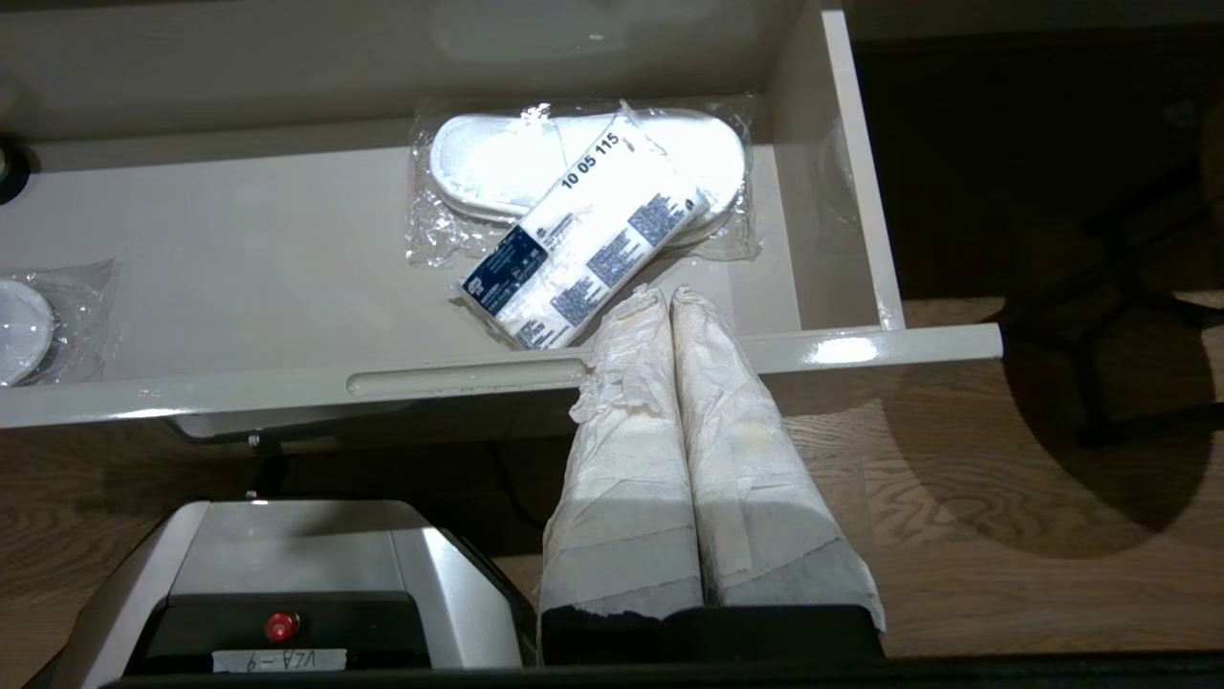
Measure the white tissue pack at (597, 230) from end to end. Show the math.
Real size ≈ 19.0 cm
Edges: (505, 332), (666, 156)
Apparent size = √((666 − 505)² + (332 − 156)²) = 239 px
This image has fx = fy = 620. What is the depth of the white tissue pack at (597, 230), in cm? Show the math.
Depth = focal length × real size ÷ apparent size = 620 × 19.0 ÷ 239 = 49.3 cm
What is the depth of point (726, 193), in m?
0.517
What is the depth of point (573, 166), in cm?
48.7
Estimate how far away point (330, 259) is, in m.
0.552
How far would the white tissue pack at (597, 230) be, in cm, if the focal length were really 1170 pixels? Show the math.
Depth = focal length × real size ÷ apparent size = 1170 × 19.0 ÷ 239 = 93.0 cm
